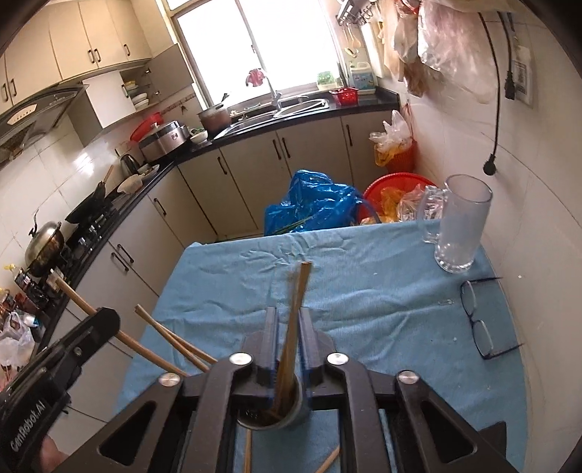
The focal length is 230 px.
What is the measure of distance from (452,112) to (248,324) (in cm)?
79.3

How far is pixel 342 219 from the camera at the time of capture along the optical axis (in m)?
0.654

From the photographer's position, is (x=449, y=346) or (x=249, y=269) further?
(x=249, y=269)

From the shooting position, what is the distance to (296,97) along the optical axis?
4.835 feet

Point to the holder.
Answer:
[274, 411]

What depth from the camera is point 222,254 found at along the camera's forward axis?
531 millimetres

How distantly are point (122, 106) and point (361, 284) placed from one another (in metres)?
1.819

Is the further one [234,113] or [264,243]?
[234,113]

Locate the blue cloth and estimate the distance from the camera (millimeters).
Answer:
(364, 295), 352 millimeters

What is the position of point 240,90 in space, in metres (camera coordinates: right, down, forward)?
(-0.398, -1.204, 1.593)

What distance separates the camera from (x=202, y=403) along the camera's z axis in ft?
0.166

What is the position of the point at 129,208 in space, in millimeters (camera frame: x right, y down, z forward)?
(-843, -166, 993)

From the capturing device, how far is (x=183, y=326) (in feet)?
1.293

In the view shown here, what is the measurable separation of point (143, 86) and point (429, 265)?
2281 mm

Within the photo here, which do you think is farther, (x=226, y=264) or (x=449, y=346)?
(x=226, y=264)

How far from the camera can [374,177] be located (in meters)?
1.320

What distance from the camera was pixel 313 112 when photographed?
114.4 cm

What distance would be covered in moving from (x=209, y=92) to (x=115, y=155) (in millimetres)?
930

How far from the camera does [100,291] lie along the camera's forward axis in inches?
29.75
